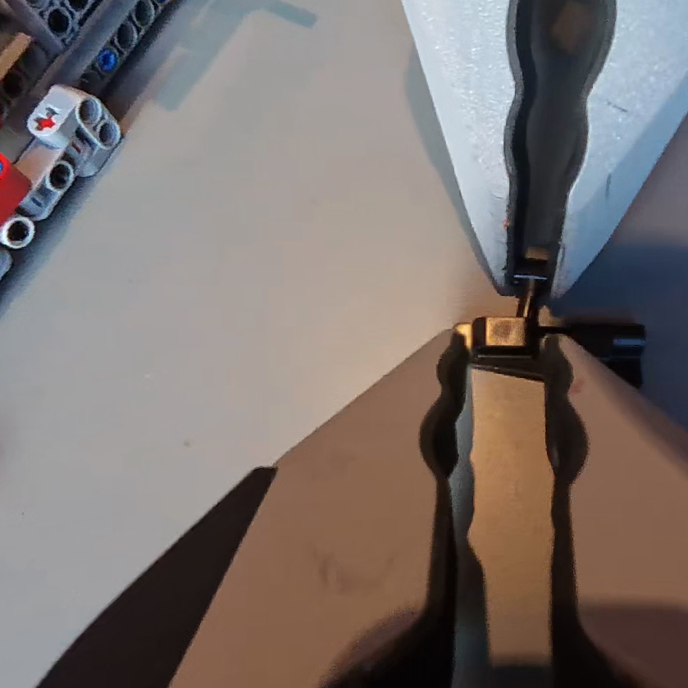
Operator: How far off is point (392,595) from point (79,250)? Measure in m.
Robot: 0.150 m
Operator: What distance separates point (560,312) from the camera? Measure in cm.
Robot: 16.3 cm
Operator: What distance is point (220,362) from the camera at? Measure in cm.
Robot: 17.9 cm
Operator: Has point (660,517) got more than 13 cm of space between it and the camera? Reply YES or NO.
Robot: NO
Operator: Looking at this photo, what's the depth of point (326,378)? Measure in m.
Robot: 0.172 m
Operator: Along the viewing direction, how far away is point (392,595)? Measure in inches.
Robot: 2.9 in
